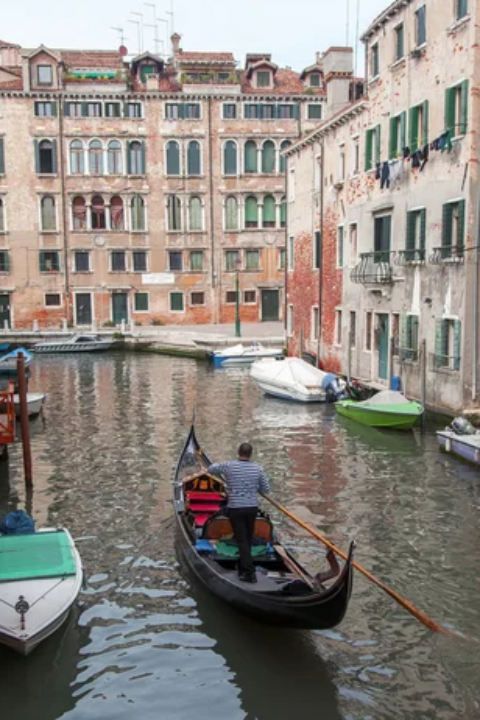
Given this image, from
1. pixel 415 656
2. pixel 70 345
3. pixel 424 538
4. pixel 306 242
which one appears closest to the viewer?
pixel 415 656

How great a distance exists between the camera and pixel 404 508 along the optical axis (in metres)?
11.2

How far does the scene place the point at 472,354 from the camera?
15.4 metres

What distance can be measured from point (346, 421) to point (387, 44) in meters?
8.21

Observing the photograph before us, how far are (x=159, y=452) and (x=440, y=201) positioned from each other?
7046mm

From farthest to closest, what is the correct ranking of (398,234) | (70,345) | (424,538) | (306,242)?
1. (70,345)
2. (306,242)
3. (398,234)
4. (424,538)

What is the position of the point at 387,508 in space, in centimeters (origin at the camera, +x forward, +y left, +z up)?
(1121, -193, -195)

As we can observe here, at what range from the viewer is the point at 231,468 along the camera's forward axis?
738 centimetres

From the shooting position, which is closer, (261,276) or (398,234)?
(398,234)

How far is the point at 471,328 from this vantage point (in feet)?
50.3

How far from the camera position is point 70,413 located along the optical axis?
19.2 meters

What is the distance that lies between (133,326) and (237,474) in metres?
29.1

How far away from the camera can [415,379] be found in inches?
699

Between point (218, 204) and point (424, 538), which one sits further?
point (218, 204)

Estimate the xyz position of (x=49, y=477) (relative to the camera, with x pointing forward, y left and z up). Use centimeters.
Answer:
(1315, 291, -180)

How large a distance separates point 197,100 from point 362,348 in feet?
60.5

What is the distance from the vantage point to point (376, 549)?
31.0ft

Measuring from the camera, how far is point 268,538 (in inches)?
314

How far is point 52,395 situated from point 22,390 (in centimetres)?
1006

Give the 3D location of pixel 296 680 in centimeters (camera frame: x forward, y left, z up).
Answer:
(640, -43, -240)

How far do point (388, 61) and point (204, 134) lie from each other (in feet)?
59.7

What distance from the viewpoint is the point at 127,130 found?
3572cm

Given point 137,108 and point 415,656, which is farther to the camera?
point 137,108
